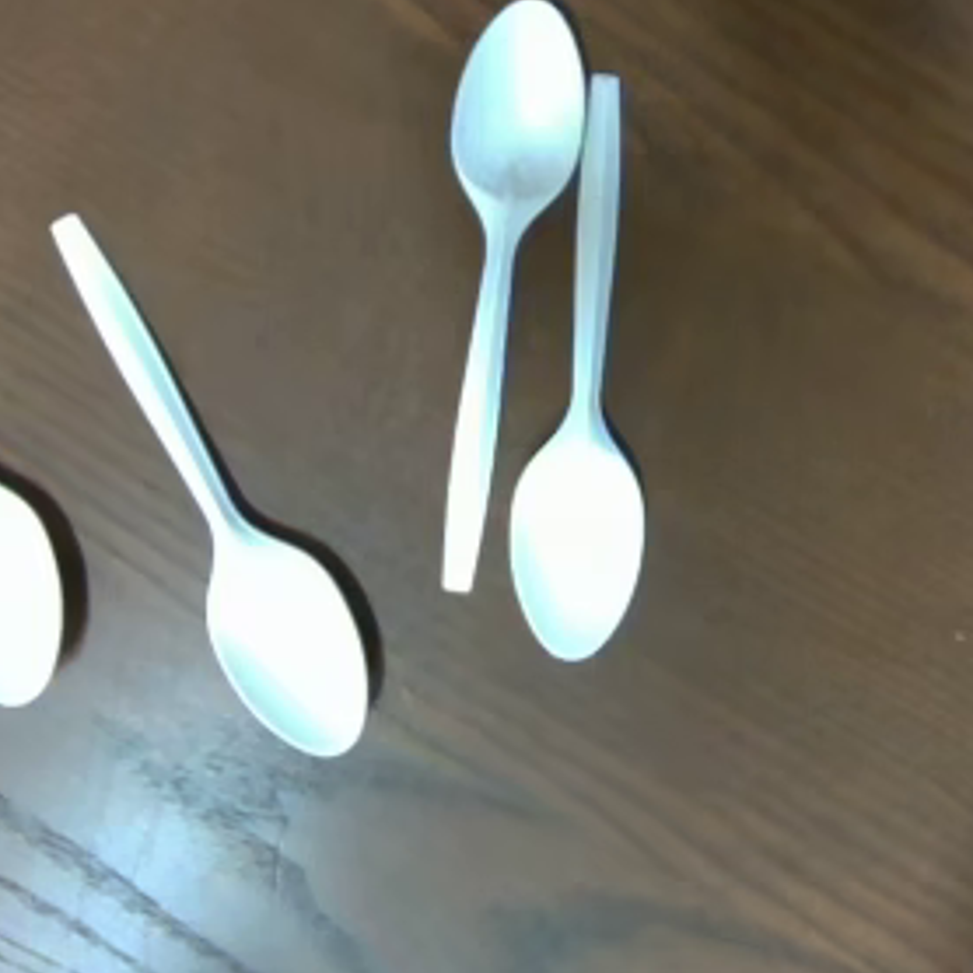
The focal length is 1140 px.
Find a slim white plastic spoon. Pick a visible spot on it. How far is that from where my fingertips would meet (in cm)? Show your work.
Where the fingertips would meet: at (476, 796), depth ~ 9.5 cm
Slim white plastic spoon: at (575, 502), depth ~ 31.8 cm
Forward = object depth - fingertip depth = 31.8 - 9.5 = 22.3 cm
Right of the fingertips ~ 2.6 cm
Down from the fingertips ~ -0.4 cm
Distance = sqrt(forward**2 + right**2 + down**2) = sqrt(22.3**2 + 2.6**2 + (-0.4)**2) = 22.5 cm
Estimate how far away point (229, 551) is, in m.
0.32
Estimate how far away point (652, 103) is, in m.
0.34
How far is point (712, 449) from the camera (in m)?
0.33
